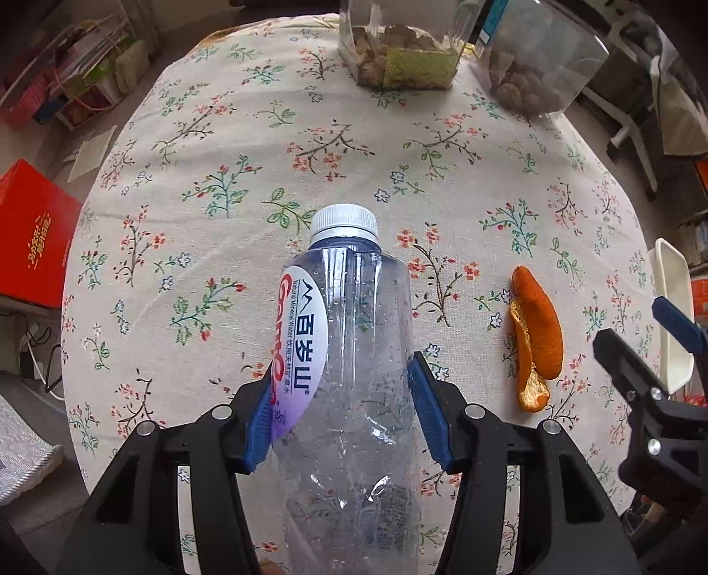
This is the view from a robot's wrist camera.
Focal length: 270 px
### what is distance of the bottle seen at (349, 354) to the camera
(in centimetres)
9.2 centimetres

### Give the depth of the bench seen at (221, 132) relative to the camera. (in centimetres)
16.2 centimetres

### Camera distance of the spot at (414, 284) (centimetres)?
14.8 centimetres

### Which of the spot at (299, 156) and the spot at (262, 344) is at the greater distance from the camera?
the spot at (299, 156)

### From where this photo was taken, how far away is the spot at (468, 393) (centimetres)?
13.8 centimetres

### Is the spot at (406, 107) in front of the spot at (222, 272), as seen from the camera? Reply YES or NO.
NO

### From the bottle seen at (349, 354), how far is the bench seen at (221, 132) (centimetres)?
18.3 centimetres

